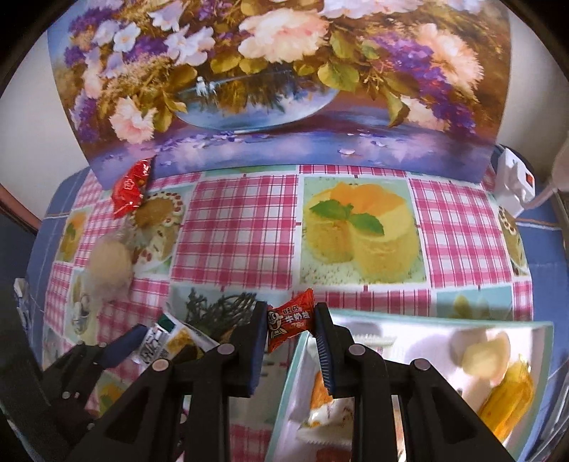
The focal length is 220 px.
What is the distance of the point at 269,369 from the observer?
0.158 meters

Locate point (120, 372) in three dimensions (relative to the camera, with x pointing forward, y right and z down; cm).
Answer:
(16.4, -19.3, 14.1)

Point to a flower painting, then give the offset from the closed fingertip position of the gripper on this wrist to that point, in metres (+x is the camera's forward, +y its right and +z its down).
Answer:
[270,71], offset (0.019, -0.017, -0.198)

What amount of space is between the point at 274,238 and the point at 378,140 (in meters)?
0.147

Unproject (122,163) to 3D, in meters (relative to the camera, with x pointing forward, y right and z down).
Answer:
(0.239, -0.251, -0.131)

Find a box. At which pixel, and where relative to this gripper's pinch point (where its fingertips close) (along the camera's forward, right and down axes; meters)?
(287, 392), offset (-0.003, -0.001, 0.061)

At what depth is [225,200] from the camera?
0.226 m

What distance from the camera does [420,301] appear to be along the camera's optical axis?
0.523ft

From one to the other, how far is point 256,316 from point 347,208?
0.144 meters

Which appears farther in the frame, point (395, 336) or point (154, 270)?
point (154, 270)

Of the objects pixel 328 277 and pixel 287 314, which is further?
pixel 328 277

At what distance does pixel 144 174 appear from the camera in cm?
22.5

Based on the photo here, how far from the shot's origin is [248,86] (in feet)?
0.531

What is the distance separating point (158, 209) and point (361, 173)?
0.812 ft

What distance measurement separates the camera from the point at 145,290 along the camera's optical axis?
19.9cm

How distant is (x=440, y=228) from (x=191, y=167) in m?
0.297

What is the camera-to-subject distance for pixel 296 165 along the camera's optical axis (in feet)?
0.770

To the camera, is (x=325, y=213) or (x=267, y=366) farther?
(x=325, y=213)

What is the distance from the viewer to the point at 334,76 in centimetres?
14.6

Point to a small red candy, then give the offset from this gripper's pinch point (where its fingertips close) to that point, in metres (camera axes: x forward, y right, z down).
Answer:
(288,320), offset (-0.015, -0.001, 0.002)
